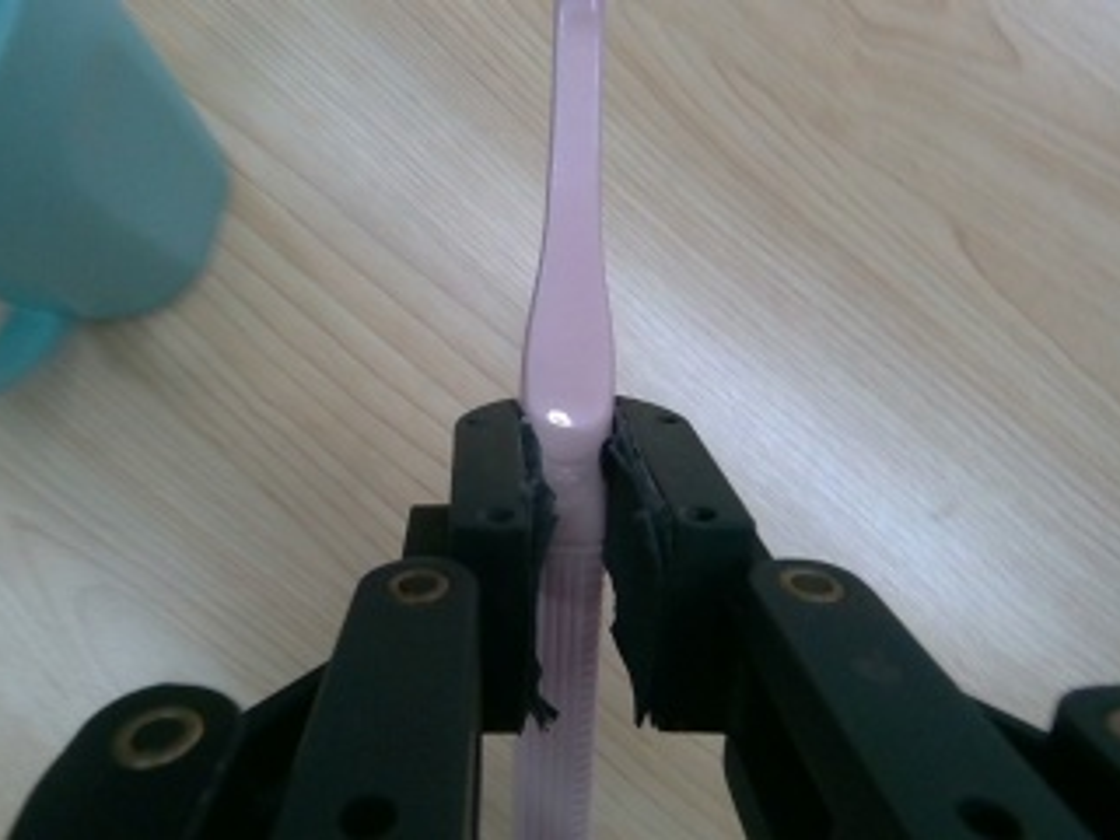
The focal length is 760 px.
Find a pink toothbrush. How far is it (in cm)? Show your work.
Location: (568, 334)
Endpoints: (529, 419), (609, 420)
Apparent size = sqrt((609 - 529)^2 + (420 - 419)^2) = 80 px
Real size ≈ 1.0 cm
Distance = focal length * real size / apparent size = 760 * 1.0 / 80 = 9.5 cm
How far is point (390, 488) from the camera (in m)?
0.213
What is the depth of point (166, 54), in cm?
23.5
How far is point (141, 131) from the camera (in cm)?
17.3
